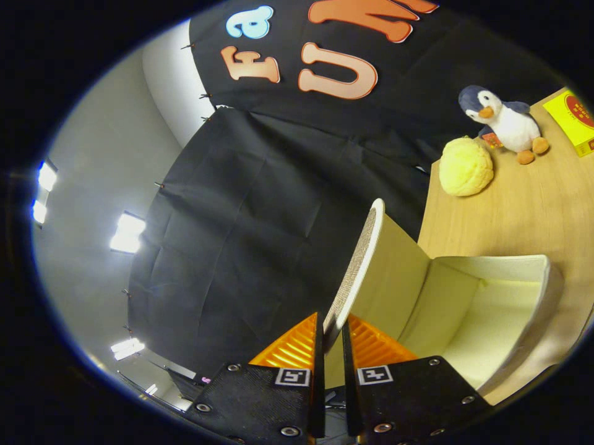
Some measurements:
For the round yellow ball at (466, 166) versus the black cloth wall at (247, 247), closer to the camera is the round yellow ball.
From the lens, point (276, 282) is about 37.0 inches away.
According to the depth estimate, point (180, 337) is 35.1 inches from the camera.
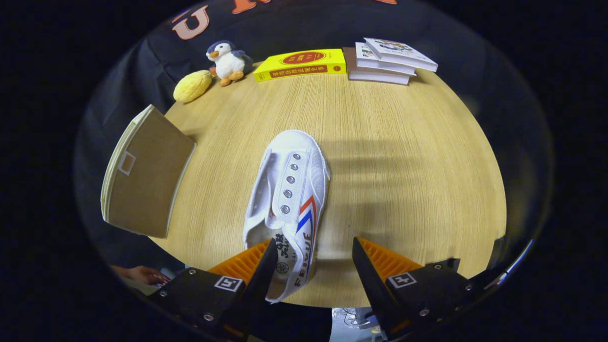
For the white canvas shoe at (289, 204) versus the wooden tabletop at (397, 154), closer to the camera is the white canvas shoe.
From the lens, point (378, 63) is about 10.7 inches away.
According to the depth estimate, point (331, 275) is 6.5 inches from the camera.
